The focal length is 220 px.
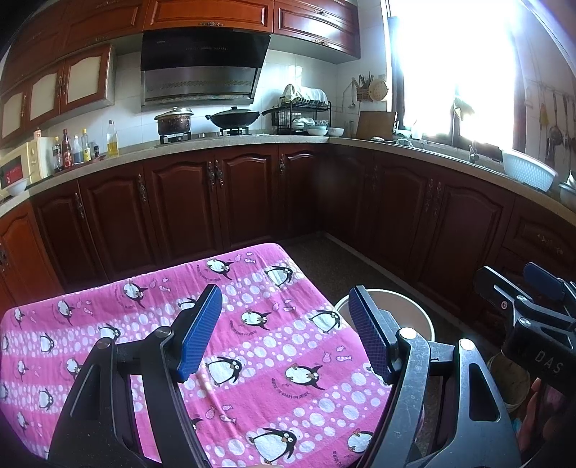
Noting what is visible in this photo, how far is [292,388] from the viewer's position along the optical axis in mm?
258

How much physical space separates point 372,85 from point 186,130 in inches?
60.64

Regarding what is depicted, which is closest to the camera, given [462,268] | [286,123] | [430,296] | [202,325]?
[202,325]

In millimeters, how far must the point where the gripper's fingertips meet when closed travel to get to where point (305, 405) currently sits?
221

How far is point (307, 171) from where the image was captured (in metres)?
1.497

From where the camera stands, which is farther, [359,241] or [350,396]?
[359,241]

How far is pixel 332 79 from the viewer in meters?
1.846

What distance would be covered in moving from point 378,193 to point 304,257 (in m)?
0.669

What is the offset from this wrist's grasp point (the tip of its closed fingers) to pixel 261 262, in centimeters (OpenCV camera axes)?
(-5.0, 2.6, 35.5)

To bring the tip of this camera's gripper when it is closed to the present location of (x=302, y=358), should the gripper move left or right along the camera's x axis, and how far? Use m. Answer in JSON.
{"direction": "right", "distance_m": 0.028}

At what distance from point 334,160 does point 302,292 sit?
1.245 meters

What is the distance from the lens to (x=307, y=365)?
0.963ft

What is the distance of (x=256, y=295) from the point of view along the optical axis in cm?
42.8

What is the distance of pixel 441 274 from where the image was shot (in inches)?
36.77

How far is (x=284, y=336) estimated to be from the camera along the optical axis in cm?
34.5

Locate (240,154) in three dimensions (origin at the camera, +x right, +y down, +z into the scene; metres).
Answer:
(-0.255, -0.468, 1.209)

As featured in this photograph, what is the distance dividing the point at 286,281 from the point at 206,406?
0.295 meters

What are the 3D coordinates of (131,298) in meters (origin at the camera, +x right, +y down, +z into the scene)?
(-0.309, 0.128, 0.355)

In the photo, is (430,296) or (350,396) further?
(430,296)

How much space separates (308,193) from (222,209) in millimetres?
634

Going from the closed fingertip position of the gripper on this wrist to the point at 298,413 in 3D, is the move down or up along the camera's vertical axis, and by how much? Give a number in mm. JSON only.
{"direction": "down", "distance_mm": 199}

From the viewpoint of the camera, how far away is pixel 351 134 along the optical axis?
1.881 m

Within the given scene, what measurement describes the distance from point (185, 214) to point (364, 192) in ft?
3.573

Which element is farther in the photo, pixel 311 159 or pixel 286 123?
pixel 286 123

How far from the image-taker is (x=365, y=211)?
1.349 m

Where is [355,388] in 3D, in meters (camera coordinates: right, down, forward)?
(0.100, 0.218, 0.247)

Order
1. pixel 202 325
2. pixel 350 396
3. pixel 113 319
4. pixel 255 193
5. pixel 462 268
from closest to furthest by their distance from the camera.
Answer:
pixel 202 325, pixel 350 396, pixel 113 319, pixel 462 268, pixel 255 193
